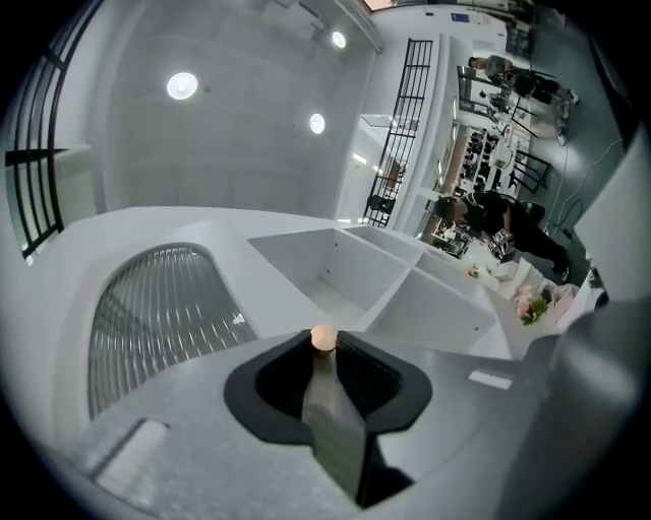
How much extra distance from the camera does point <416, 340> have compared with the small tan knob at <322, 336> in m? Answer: 0.3 m
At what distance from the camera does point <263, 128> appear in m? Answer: 3.3 m
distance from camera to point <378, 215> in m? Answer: 4.9 m
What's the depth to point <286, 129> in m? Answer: 3.7 m
